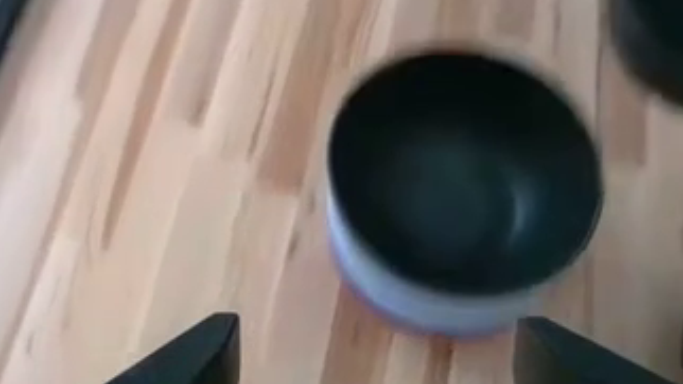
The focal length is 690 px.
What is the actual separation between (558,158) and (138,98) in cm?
35.5

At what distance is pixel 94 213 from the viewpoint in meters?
0.531

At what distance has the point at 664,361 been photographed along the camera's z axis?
495 mm

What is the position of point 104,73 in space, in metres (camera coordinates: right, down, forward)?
(-0.202, -0.101, 0.587)

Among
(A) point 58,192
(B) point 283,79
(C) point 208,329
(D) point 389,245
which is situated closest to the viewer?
(C) point 208,329

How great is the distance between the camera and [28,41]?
0.599 m

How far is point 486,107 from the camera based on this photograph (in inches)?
15.49

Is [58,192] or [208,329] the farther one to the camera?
[58,192]

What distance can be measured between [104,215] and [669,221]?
1.449ft

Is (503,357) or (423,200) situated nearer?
(423,200)

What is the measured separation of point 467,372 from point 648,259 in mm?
170

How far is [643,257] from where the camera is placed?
530 millimetres

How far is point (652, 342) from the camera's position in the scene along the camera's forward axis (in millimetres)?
500

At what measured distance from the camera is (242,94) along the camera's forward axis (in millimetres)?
582

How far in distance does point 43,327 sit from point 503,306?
0.331 m

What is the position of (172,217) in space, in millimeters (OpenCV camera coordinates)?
(-131, 20, 531)

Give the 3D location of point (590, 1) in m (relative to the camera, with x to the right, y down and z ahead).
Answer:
(0.225, -0.172, 0.635)

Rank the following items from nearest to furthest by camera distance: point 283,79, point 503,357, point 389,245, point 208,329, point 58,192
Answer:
point 208,329 → point 389,245 → point 503,357 → point 58,192 → point 283,79

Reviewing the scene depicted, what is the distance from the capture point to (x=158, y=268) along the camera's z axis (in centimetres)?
51.3

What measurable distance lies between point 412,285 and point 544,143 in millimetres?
110

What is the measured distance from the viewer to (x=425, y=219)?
386mm

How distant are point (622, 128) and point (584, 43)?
88mm

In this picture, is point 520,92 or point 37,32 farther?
point 37,32
